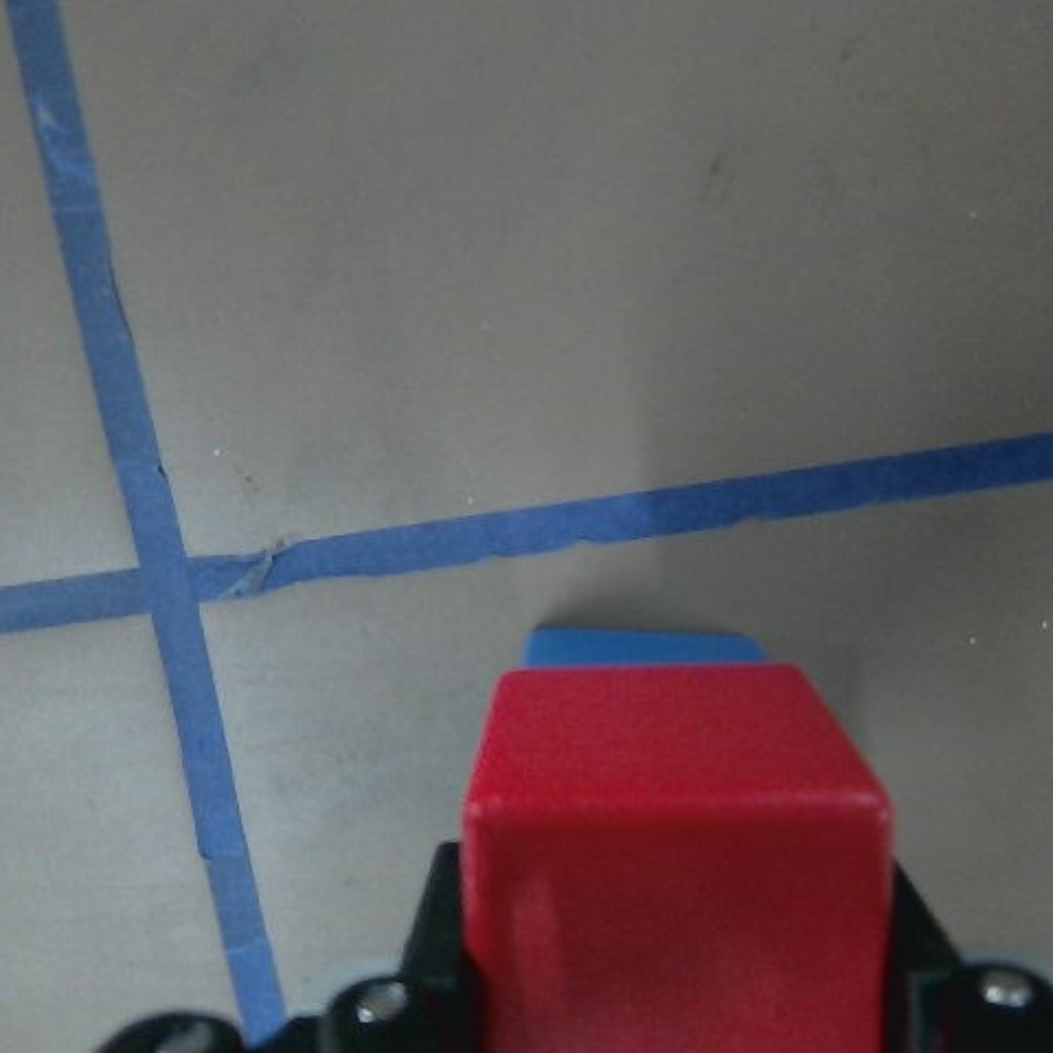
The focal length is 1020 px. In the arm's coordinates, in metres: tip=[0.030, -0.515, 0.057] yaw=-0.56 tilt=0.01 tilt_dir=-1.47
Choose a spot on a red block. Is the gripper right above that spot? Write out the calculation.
Red block: pixel (678, 828)
Where the gripper would land: (658, 893)
Gap right in the picture: about 0.000 m
Gap up in the picture: about 0.028 m
Picture right, in the arm's axes = (cos(yaw), sin(yaw)) = (cos(-0.56), sin(-0.56)) = (0.847, -0.531)
Picture up, in the arm's axes = (-sin(yaw), cos(yaw)) = (0.531, 0.847)
Move = gap right * picture right + gap up * picture up = 0.000 * (0.847, -0.531) + 0.028 * (0.531, 0.847) = (0.015, 0.024) m
Goal = tip + move = (0.030, -0.515) + (0.015, 0.024) = (0.045, -0.491) m
Distance to move = sqrt(0.015^2 + 0.024^2) = 0.028 m
Lined up (within 0.02 m)? 0.028 >= 0.02, so no
